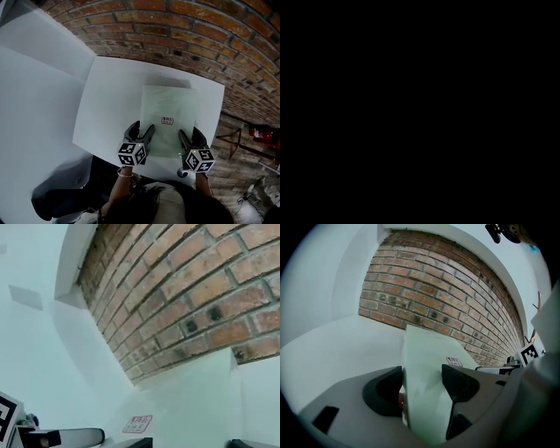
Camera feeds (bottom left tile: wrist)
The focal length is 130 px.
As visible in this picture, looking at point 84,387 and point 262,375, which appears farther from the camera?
point 84,387

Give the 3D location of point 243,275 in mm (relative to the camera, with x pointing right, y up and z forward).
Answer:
(195, 142, 217)

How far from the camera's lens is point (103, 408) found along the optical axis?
62.0 cm

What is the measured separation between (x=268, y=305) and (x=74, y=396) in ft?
2.575

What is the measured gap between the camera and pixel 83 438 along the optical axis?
149 mm

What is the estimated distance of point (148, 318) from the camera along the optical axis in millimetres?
464

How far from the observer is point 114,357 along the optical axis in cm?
75.1

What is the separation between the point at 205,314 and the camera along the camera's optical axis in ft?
1.007

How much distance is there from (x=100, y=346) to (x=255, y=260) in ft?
2.399

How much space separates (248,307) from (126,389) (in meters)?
0.670

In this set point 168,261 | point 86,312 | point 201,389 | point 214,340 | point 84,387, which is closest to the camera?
point 201,389

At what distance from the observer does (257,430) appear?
0.100 meters

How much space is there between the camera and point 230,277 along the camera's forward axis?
24.0 cm

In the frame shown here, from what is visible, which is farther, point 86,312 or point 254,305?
point 86,312

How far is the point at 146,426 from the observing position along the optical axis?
0.127 metres

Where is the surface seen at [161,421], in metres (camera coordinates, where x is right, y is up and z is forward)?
(0.017, -0.089, 0.122)

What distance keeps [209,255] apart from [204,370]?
26.7 cm

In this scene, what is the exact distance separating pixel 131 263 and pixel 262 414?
1.746ft

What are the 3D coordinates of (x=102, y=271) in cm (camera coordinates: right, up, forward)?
(-16.5, 26.9, 59.0)

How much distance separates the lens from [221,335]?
0.285m

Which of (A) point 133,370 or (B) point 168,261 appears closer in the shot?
(B) point 168,261

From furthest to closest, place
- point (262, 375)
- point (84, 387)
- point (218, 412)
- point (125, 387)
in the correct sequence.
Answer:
point (125, 387), point (84, 387), point (262, 375), point (218, 412)

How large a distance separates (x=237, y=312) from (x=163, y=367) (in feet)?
1.062
